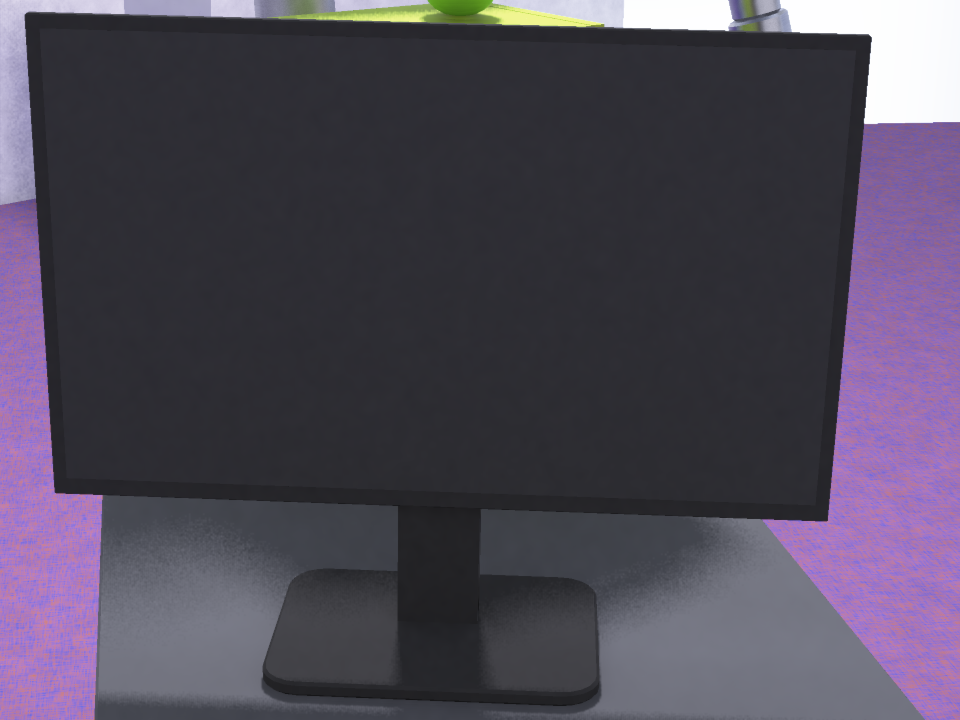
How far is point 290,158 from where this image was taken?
1.100 metres

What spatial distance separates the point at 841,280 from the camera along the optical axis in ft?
3.643

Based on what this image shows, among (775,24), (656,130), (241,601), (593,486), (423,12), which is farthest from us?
(775,24)

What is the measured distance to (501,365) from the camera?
3.735ft

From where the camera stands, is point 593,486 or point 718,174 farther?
point 593,486

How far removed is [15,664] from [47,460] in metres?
0.797

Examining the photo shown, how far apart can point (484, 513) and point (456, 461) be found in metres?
0.257

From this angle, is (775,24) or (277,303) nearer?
(277,303)

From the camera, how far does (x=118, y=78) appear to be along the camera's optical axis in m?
1.089

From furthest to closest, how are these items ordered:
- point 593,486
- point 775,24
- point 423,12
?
1. point 775,24
2. point 423,12
3. point 593,486

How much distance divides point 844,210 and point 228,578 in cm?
52.0

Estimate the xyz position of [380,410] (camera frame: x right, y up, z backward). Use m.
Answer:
(-0.065, -0.033, -1.152)

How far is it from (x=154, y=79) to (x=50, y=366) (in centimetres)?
20.5

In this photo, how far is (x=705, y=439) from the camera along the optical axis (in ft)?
3.768

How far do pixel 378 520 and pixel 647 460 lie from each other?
1.021 ft

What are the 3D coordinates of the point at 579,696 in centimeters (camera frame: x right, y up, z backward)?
(6.3, -21.5, -112.7)

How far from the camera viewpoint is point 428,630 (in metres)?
1.200

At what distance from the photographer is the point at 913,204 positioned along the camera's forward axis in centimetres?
541.2

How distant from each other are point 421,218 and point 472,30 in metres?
0.122

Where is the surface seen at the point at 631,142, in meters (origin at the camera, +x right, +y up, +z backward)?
(0.093, 0.134, -1.087)

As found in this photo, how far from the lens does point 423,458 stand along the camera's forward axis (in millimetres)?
1162

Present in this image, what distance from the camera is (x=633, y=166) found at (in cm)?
109.2
